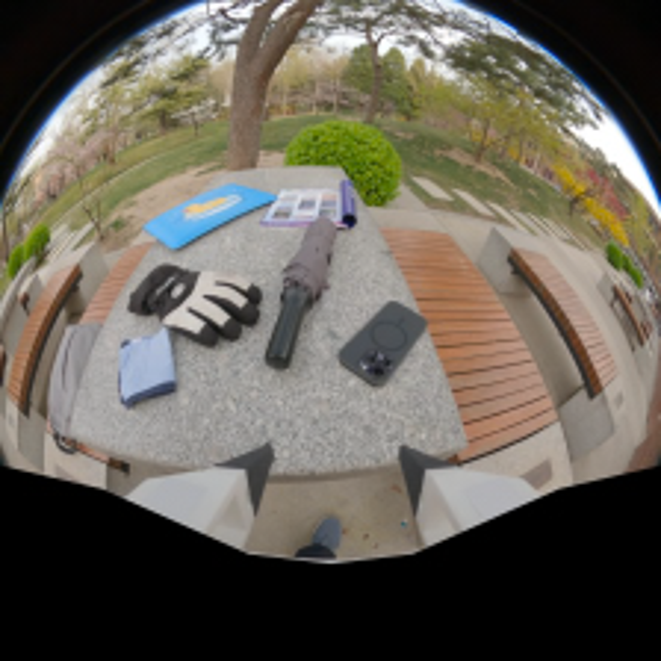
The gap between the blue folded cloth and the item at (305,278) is 12.3 centimetres.
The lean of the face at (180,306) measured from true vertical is 78°.
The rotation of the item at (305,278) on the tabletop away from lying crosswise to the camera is 78°.
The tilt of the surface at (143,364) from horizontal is 3°.
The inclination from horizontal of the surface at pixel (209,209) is 5°.
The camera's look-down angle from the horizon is 49°.
